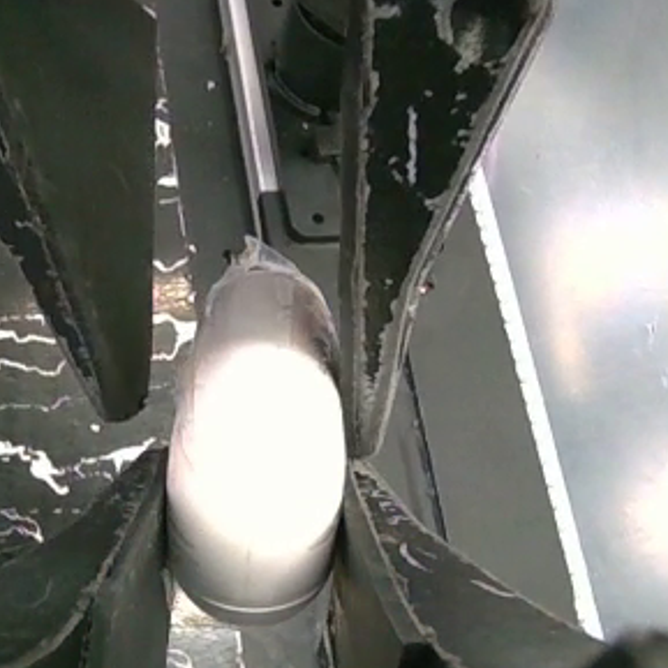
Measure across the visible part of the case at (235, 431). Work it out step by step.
Real size ≈ 2.3 cm
Edge pixels: (172, 431), (343, 431)
Size in the image = 343 − 172 = 171 px
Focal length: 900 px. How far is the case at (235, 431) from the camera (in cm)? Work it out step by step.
Depth = focal length × real size ÷ size in the image = 900 × 2.3 ÷ 171 = 12.1 cm
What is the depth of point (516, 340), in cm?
47.6
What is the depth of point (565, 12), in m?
0.571
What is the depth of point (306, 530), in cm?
11.5
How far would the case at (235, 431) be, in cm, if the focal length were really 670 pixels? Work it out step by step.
Depth = focal length × real size ÷ size in the image = 670 × 2.3 ÷ 171 = 9.0 cm
